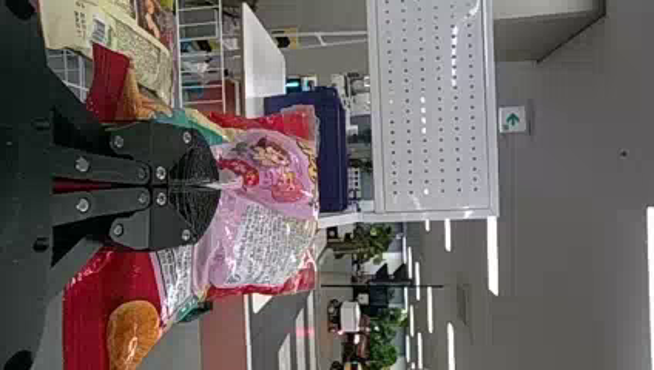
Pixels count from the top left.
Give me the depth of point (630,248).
Estimated at 1.85 metres.

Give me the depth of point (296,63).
Estimated at 2.63 metres.

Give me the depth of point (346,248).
Estimated at 8.67 metres.

